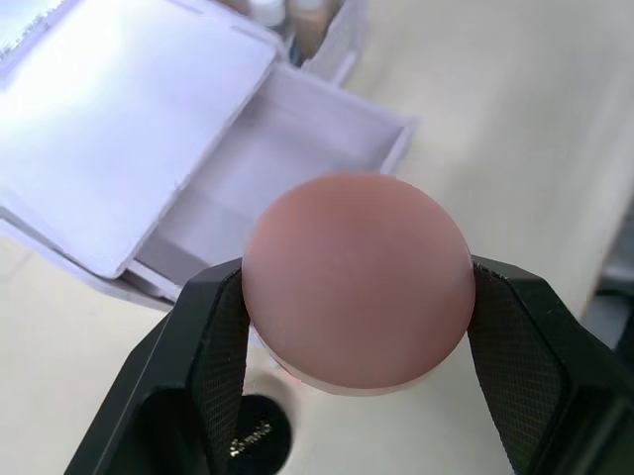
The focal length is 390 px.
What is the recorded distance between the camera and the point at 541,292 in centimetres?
7.4

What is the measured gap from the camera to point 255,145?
0.845 ft

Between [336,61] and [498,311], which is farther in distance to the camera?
[336,61]

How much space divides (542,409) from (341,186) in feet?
0.210

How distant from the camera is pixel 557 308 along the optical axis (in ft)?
0.229

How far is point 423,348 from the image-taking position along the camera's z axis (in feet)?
0.281

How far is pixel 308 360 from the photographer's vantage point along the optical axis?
8.5cm

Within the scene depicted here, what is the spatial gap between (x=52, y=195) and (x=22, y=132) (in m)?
0.049

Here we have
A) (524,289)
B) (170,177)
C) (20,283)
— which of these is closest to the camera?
(524,289)

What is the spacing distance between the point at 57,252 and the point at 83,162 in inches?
2.07

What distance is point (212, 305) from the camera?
7.7 centimetres

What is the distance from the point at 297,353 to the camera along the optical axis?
0.281ft

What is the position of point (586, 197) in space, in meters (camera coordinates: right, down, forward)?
(0.229, -0.033, 0.328)

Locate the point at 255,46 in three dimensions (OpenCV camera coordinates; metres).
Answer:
(-0.038, -0.116, 0.236)

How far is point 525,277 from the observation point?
0.080 meters

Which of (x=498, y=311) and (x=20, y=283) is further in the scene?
(x=20, y=283)

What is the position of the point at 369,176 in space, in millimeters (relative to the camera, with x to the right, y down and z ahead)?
(14, -16, 103)

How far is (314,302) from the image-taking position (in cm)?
8.9

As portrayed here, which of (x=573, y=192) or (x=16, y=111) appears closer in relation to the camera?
(x=16, y=111)

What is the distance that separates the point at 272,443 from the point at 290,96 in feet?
0.739

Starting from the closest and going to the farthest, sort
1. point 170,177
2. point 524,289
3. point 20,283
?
point 524,289, point 170,177, point 20,283

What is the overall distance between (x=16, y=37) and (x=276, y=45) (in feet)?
0.522

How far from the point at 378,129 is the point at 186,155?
11.1cm
